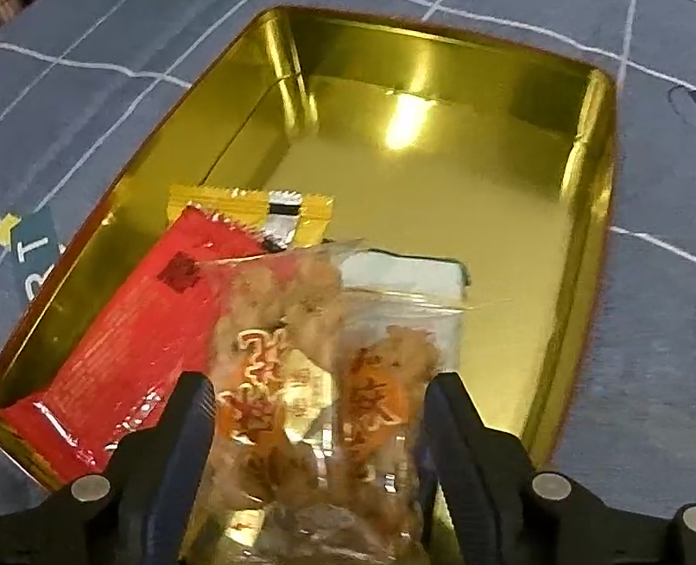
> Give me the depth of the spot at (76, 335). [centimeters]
19.1 cm.
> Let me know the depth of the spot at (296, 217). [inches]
7.7 in.
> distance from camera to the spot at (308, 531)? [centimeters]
13.0 cm.
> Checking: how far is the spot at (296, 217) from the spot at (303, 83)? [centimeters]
11.7 cm.
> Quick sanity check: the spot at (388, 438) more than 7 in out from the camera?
No.
